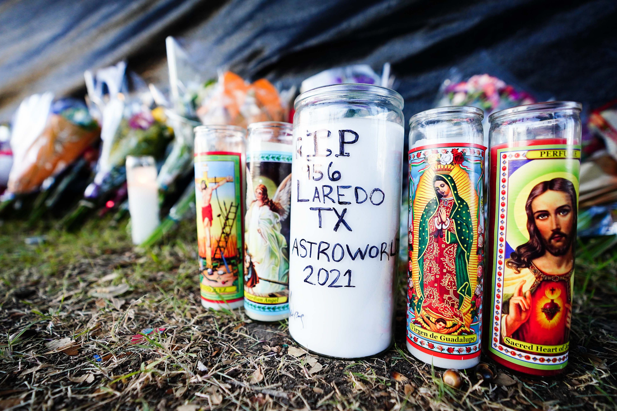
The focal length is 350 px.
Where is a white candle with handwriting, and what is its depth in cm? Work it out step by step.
Location: (344, 225)
Endpoints: (338, 356), (351, 84)
Size in the image = sqrt((351 - 338)^2 + (356 - 84)^2) = 272 px
True size ≈ 23.7 cm
Depth = focal length * true size / size in the image = 350 * 23.7 / 272 = 30.5 cm
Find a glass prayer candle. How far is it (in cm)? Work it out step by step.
Location: (532, 235)
Endpoints: (527, 371), (538, 103)
Size in the image = sqrt((538 - 527)^2 + (371 - 103)^2) = 268 px
True size ≈ 21.8 cm
Depth = focal length * true size / size in the image = 350 * 21.8 / 268 = 28.5 cm
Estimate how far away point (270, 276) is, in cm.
35.3
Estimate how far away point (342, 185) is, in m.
0.298
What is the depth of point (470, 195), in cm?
28.9
